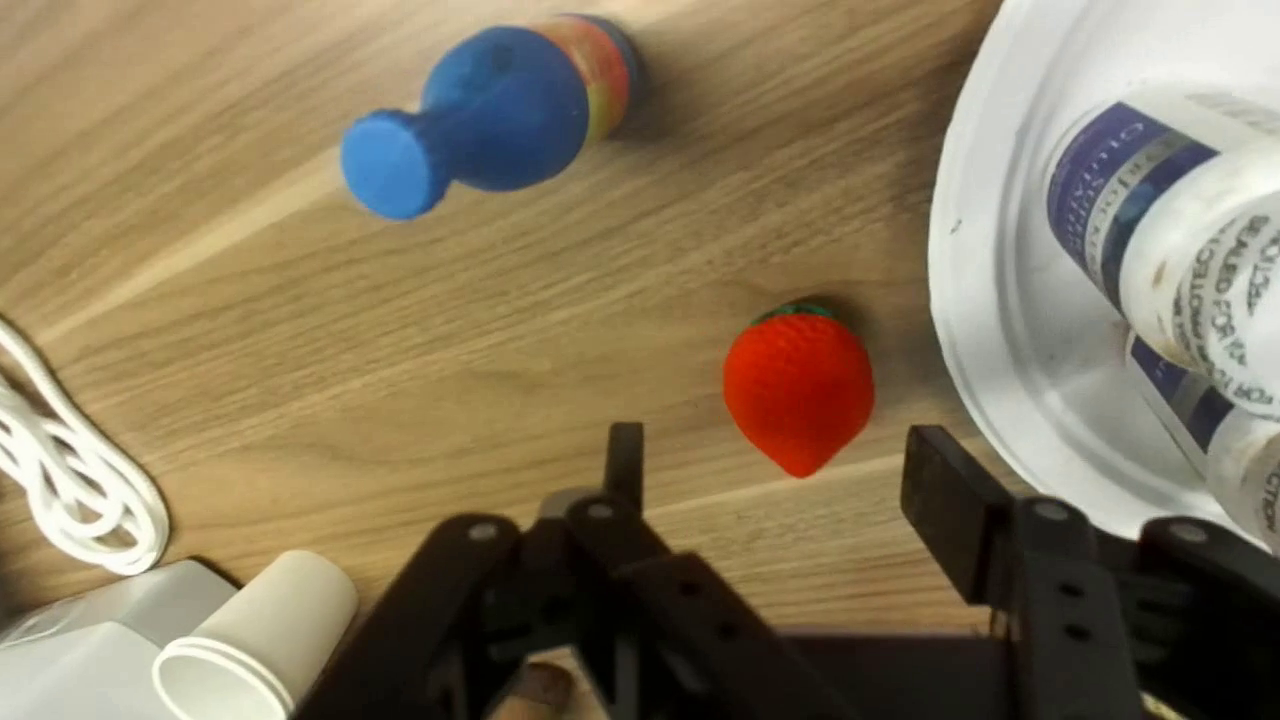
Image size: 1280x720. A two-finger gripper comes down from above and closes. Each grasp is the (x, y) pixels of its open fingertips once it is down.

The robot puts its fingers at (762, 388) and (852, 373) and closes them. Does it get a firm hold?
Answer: No

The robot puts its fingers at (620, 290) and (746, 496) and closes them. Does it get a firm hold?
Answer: No

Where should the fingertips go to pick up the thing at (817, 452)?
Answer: [[697, 342], [913, 370]]

